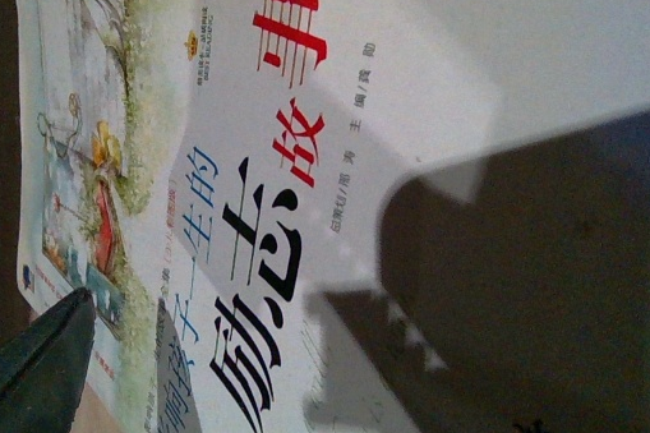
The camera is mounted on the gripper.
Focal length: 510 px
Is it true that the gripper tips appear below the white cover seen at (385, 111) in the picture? Yes
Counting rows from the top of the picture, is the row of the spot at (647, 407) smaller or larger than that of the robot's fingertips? Larger
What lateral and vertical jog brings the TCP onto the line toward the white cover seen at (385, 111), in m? Right by 0.011 metres / up by 0.043 metres
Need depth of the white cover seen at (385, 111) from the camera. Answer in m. ~0.073 metres
